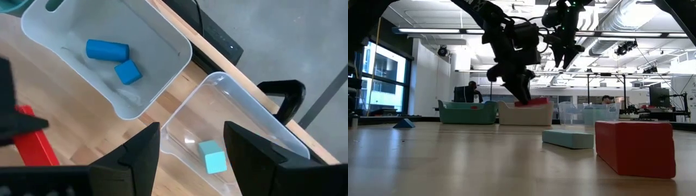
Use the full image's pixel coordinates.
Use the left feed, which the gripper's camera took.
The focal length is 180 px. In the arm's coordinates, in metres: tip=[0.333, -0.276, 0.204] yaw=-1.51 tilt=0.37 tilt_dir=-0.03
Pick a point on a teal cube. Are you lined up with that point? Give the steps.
Teal cube: at (213, 156)
Spot straight below the gripper: (179, 109)
Gap right in the image ≈ 0.047 m
Gap up in the image ≈ -0.065 m
Image right, in the arm's axes = (cos(yaw), sin(yaw)) = (cos(-1.51), sin(-1.51)) = (0.061, -0.998)
Image up, in the arm's axes = (-sin(yaw), cos(yaw)) = (0.998, 0.061)
Move = gap right · image right + gap up · image up = 0.047 · (0.061, -0.998) + (-0.065) · (0.998, 0.061) = (-0.062, -0.051) m
New position = tip + move = (0.333, -0.276) + (-0.062, -0.051) = (0.271, -0.327) m
Length of the move = √((-0.062)² + (-0.051)²) = 0.080 m
Lined up (within 0.02 m)? 0.080 ≥ 0.02, so no
